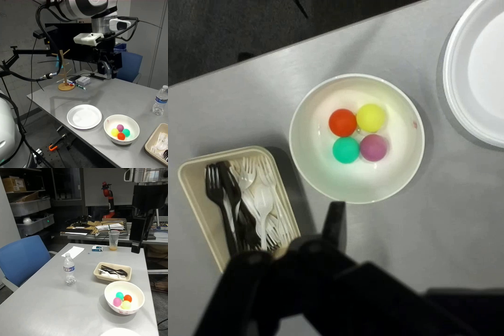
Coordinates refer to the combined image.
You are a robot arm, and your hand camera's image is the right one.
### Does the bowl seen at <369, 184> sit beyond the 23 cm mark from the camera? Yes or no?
Yes

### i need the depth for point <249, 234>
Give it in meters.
0.584 m

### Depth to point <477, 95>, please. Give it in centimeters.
46.7 cm

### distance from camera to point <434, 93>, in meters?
0.479 m

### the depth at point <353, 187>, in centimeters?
49.6 cm

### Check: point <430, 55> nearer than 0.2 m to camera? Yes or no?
No

